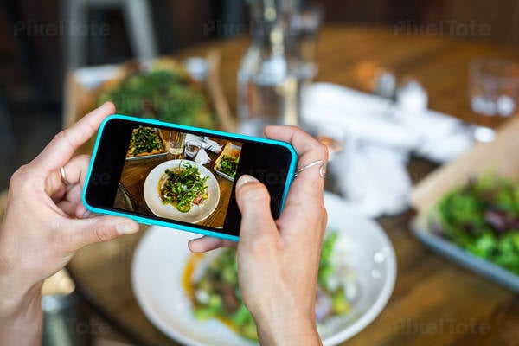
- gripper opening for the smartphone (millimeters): 66
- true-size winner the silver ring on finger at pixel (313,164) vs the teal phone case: teal phone case
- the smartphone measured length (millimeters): 132
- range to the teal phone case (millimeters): 479
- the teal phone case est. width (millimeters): 68
